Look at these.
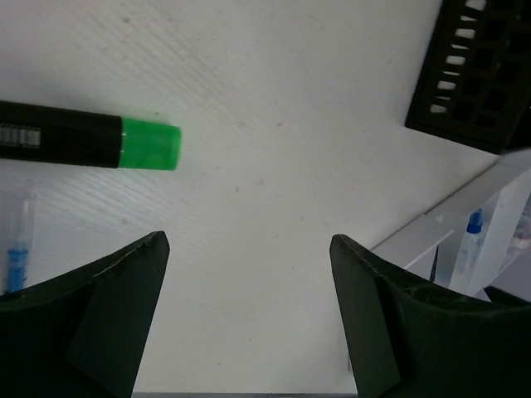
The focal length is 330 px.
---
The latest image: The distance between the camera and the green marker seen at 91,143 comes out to 0.15 meters.
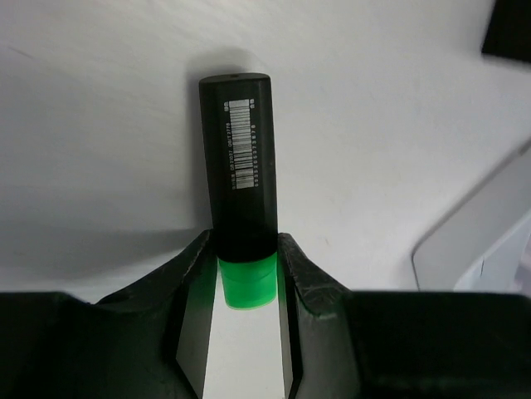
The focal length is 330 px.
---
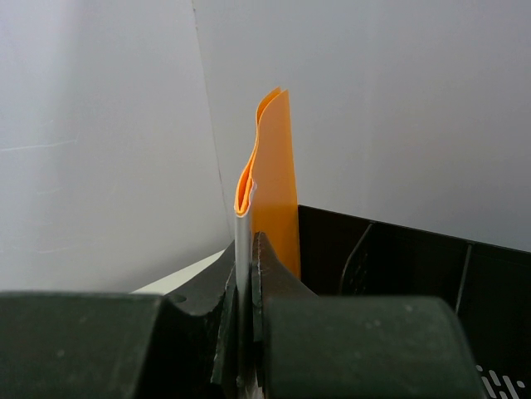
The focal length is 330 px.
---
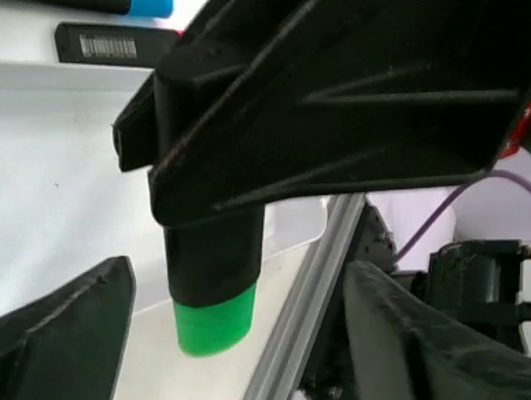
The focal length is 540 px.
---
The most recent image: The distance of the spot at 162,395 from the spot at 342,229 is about 0.24 meters.
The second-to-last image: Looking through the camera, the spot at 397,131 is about 0.37 meters away.
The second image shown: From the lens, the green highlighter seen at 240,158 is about 0.12 meters away.
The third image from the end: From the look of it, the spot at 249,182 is 0.12 meters from the camera.
